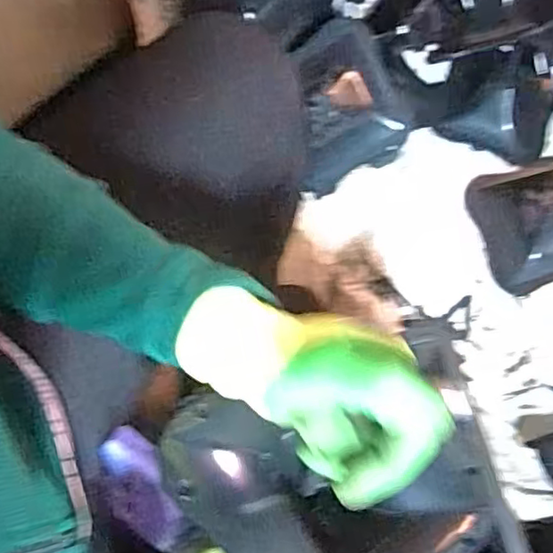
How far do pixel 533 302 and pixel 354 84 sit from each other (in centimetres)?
37.9

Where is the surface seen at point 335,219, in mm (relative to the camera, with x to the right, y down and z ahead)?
(88, -79, 915)

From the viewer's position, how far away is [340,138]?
86.1cm

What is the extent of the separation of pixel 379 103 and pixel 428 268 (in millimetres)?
228

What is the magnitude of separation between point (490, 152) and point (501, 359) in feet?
1.017

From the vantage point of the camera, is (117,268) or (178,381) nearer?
(117,268)

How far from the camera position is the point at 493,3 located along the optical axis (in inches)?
35.87

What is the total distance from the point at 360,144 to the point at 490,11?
27.9cm

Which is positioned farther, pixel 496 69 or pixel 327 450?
pixel 496 69

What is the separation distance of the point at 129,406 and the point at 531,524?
0.506 m

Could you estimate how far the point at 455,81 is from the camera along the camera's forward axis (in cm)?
95.0

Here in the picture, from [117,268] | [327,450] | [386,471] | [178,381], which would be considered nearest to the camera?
[386,471]

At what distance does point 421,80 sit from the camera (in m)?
0.963

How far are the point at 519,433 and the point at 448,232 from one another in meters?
0.301

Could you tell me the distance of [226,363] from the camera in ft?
1.127

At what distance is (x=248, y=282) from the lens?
349mm

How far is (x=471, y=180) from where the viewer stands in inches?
36.01

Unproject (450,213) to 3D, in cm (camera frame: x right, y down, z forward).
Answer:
(25.4, -9.0, 90.6)

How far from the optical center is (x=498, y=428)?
2.536 feet

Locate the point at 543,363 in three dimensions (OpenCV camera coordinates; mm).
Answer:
(359, 116, 804)

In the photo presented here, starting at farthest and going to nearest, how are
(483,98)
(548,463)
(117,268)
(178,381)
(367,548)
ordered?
(483,98)
(548,463)
(178,381)
(367,548)
(117,268)

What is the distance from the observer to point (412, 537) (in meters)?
0.428

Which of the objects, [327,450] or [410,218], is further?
[410,218]
